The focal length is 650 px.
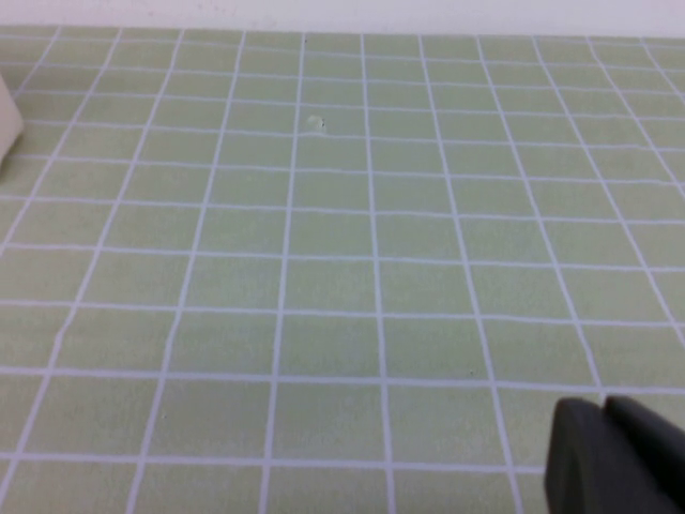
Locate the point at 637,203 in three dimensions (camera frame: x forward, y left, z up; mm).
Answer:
(416, -189, 43)

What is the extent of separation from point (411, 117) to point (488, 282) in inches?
6.71

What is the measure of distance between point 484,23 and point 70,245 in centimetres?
40.3

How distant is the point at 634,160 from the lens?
0.453 meters

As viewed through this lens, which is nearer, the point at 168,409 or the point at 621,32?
the point at 168,409

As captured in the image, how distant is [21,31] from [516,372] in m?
0.467

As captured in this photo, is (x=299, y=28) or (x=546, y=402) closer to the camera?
(x=546, y=402)

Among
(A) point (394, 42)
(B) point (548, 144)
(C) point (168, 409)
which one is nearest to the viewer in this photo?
(C) point (168, 409)

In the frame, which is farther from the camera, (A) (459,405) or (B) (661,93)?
(B) (661,93)

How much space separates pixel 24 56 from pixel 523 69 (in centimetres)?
39.3

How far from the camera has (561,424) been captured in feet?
0.358

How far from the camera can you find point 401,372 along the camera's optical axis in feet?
1.007

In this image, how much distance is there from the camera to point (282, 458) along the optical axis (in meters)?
0.271

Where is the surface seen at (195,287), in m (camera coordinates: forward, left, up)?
(0.337, 0.075, -0.009)

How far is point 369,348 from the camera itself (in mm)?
316

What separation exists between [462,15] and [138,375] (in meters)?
0.428

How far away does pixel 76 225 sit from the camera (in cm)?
36.5

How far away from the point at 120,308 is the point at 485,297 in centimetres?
18.8

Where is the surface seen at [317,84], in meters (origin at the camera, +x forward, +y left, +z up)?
(0.499, 0.018, 0.143)

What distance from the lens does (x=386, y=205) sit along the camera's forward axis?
15.68 inches

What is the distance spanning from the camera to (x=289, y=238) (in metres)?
0.370

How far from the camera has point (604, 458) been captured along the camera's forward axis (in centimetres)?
9.3

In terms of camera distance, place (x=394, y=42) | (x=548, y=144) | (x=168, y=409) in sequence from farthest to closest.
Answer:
(x=394, y=42)
(x=548, y=144)
(x=168, y=409)
